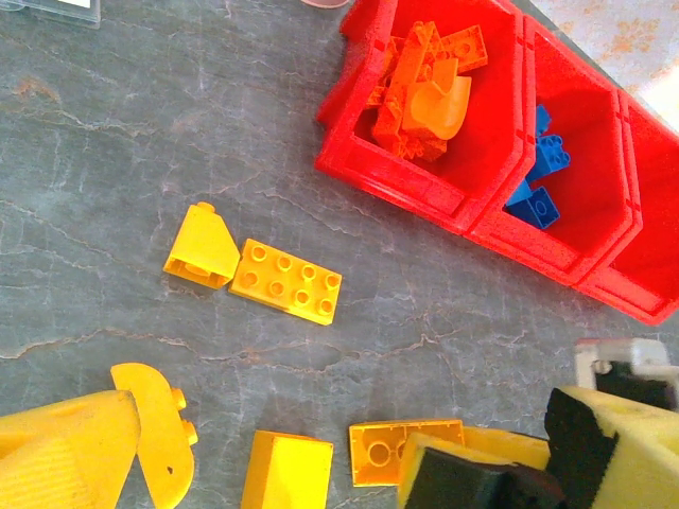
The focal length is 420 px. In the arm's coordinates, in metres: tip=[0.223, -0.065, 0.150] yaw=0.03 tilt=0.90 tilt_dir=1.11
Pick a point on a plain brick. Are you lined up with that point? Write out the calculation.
Plain brick: at (286, 472)
Where the gripper would land if it went straight down: (201, 399)
Gap right in the image ≈ 0.035 m
Gap up in the image ≈ -0.033 m
Image right, in the arm's axes = (cos(yaw), sin(yaw)) = (cos(0.03), sin(0.03)) = (1.000, 0.030)
Image up, in the arm's axes = (-sin(yaw), cos(yaw)) = (-0.030, 1.000)
Move = gap right · image right + gap up · image up = 0.035 · (1.000, 0.030) + (-0.033) · (-0.030, 1.000) = (0.036, -0.032) m
Goal = tip + move = (0.223, -0.065) + (0.036, -0.032) = (0.259, -0.097) m
Distance to move = √(0.036² + (-0.032)²) = 0.048 m
Lined up (within 0.02 m)? 0.048 ≥ 0.02, so no
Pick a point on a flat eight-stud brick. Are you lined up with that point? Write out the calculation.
Flat eight-stud brick: at (286, 281)
Where the gripper would land if it went straight down: (201, 399)
Gap right in the image ≈ 0.042 m
Gap up in the image ≈ 0.065 m
Image right, in the arm's axes = (cos(yaw), sin(yaw)) = (cos(0.03), sin(0.03)) = (1.000, 0.030)
Image up, in the arm's axes = (-sin(yaw), cos(yaw)) = (-0.030, 1.000)
Move = gap right · image right + gap up · image up = 0.042 · (1.000, 0.030) + 0.065 · (-0.030, 1.000) = (0.040, 0.066) m
Goal = tip + move = (0.223, -0.065) + (0.040, 0.066) = (0.263, 0.001) m
Distance to move = √(0.040² + 0.066²) = 0.077 m
Lined up (within 0.02 m)? 0.077 ≥ 0.02, so no
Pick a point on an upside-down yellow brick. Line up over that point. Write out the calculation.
Upside-down yellow brick: at (387, 451)
Where the gripper would land if it went straight down: (201, 399)
Gap right in the image ≈ 0.103 m
Gap up in the image ≈ -0.030 m
Image right, in the arm's axes = (cos(yaw), sin(yaw)) = (cos(0.03), sin(0.03)) = (1.000, 0.030)
Image up, in the arm's axes = (-sin(yaw), cos(yaw)) = (-0.030, 1.000)
Move = gap right · image right + gap up · image up = 0.103 · (1.000, 0.030) + (-0.030) · (-0.030, 1.000) = (0.104, -0.027) m
Goal = tip + move = (0.223, -0.065) + (0.104, -0.027) = (0.327, -0.092) m
Distance to move = √(0.104² + (-0.027)²) = 0.107 m
Lined up before moving (within 0.02 m)? 0.107 ≥ 0.02, so no
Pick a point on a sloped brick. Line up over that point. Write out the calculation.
Sloped brick: at (202, 246)
Where the gripper would land if it went straight down: (201, 399)
Gap right in the image ≈ -0.012 m
Gap up in the image ≈ 0.071 m
Image right, in the arm's axes = (cos(yaw), sin(yaw)) = (cos(0.03), sin(0.03)) = (1.000, 0.030)
Image up, in the arm's axes = (-sin(yaw), cos(yaw)) = (-0.030, 1.000)
Move = gap right · image right + gap up · image up = -0.012 · (1.000, 0.030) + 0.071 · (-0.030, 1.000) = (-0.014, 0.071) m
Goal = tip + move = (0.223, -0.065) + (-0.014, 0.071) = (0.209, 0.006) m
Distance to move = √((-0.014)² + 0.071²) = 0.072 m
Lined up before moving (within 0.02 m)? 0.072 ≥ 0.02, so no
